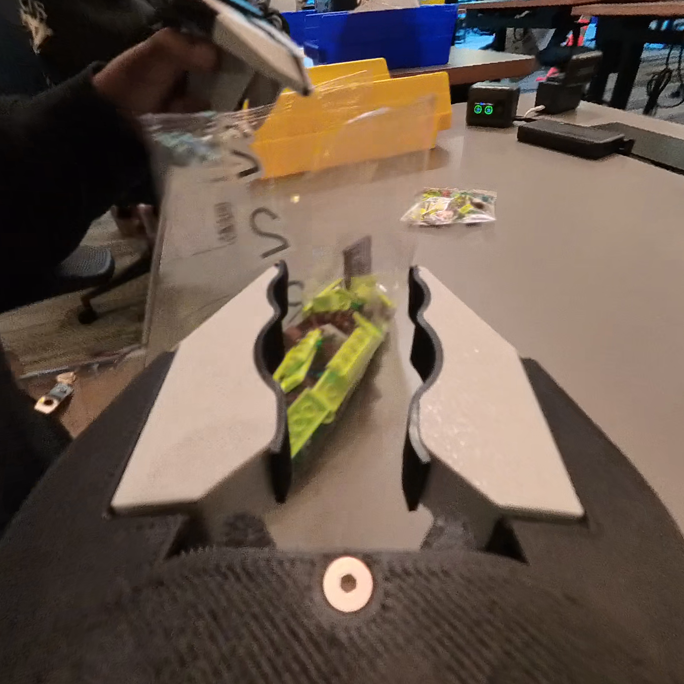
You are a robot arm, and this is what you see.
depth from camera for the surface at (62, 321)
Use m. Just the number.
1.526
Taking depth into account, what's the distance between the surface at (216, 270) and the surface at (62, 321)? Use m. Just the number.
1.614
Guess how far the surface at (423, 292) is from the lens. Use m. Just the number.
0.116
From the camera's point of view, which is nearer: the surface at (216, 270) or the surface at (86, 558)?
surface at (86, 558)
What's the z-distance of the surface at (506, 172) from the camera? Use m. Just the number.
0.489
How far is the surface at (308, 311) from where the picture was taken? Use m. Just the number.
0.232
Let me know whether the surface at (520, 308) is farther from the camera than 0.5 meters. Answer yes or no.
no
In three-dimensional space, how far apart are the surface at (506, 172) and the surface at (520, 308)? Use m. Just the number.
0.285
